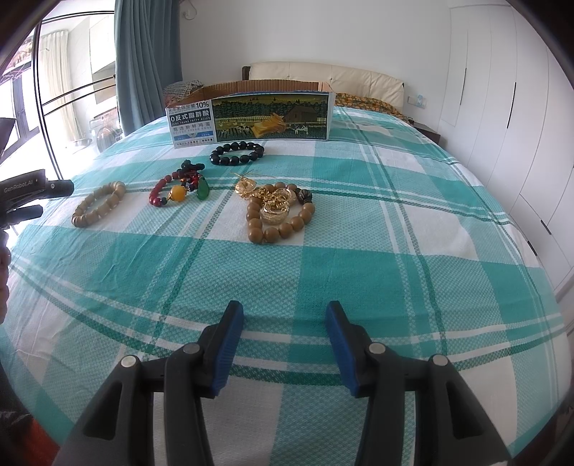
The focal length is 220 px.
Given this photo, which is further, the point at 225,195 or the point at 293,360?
the point at 225,195

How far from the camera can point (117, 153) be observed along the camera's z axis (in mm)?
379

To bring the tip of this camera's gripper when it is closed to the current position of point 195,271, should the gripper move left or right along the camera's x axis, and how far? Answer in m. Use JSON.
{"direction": "left", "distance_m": 0.062}

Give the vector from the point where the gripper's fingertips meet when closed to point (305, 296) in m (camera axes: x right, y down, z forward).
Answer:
(0.013, -0.007, 0.004)

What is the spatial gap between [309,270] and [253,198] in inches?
3.43

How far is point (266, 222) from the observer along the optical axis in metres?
0.179

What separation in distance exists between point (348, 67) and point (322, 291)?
248.2cm

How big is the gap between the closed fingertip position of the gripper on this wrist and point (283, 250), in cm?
4.7

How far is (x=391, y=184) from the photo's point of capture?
23.6 centimetres

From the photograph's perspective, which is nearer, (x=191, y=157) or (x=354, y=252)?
(x=354, y=252)

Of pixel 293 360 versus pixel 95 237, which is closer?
pixel 293 360

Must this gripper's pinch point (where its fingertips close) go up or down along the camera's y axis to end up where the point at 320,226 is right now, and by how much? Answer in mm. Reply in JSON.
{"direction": "up", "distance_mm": 55}

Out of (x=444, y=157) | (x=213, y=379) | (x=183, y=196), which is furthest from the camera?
(x=444, y=157)

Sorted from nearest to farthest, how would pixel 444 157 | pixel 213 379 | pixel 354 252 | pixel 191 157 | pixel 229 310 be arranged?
pixel 213 379 < pixel 229 310 < pixel 354 252 < pixel 191 157 < pixel 444 157

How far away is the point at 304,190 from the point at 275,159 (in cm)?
10.7

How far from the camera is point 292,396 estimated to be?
9.2cm

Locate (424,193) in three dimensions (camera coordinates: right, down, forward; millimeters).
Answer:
(175, -68, 227)

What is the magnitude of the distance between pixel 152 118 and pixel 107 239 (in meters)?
1.879

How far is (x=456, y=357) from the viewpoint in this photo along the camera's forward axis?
0.307ft

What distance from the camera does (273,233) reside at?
0.536 ft

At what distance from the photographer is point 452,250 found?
159 millimetres

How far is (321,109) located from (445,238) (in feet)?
0.847

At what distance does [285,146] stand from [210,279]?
0.829ft

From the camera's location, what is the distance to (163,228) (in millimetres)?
181

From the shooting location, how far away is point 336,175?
24.5cm

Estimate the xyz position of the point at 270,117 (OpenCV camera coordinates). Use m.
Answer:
(-0.019, -0.206, 0.304)

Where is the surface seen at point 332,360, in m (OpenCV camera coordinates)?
(0.026, 0.060, 0.105)
